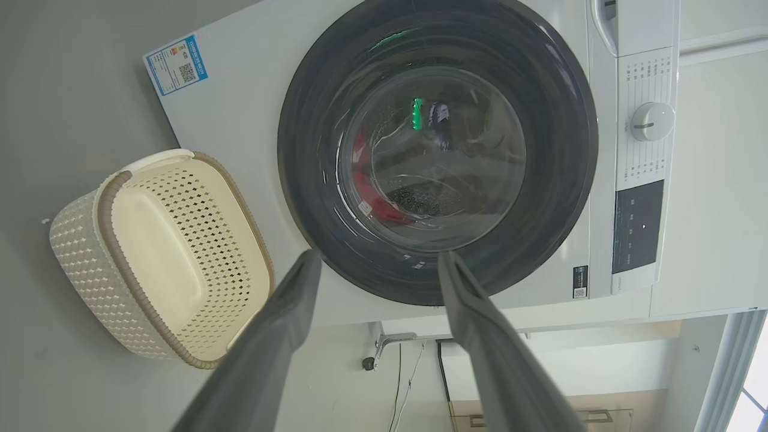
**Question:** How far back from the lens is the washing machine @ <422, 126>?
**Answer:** 49.4 centimeters

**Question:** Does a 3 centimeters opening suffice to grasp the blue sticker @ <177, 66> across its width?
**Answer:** no

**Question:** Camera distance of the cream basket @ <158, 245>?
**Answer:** 49.9 centimeters

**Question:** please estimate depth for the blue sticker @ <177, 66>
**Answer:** 44.7 centimeters

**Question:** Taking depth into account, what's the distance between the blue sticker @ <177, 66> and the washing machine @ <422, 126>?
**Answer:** 40.0 centimeters

